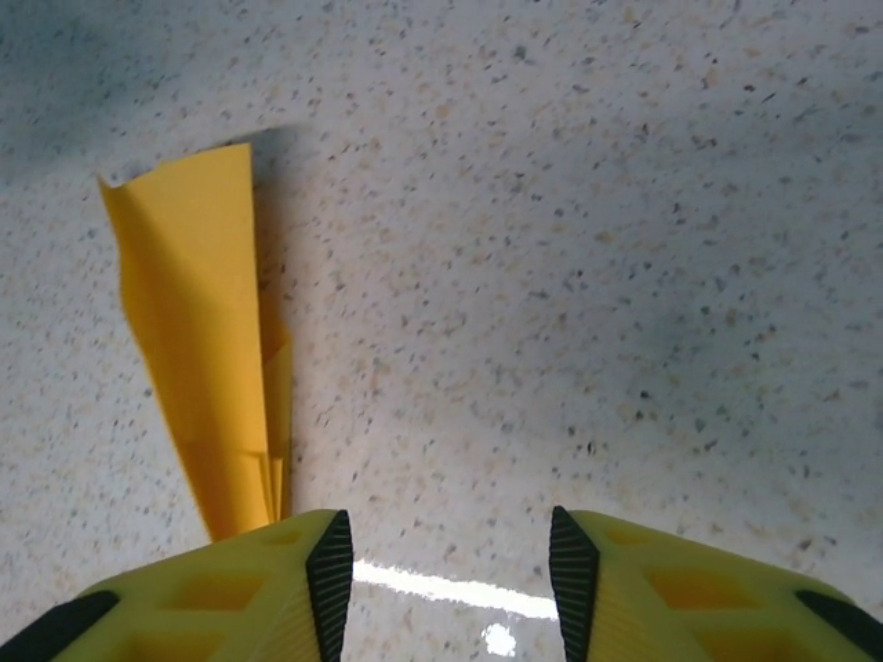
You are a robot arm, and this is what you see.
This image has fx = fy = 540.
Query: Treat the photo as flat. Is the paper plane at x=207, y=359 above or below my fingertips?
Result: Above.
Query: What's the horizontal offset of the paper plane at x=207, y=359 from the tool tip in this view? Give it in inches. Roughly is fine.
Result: 3 inches left.
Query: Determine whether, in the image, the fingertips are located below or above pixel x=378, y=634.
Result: Above.
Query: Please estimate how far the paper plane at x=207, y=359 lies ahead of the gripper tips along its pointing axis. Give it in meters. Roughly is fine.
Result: Approximately 0.09 meters.
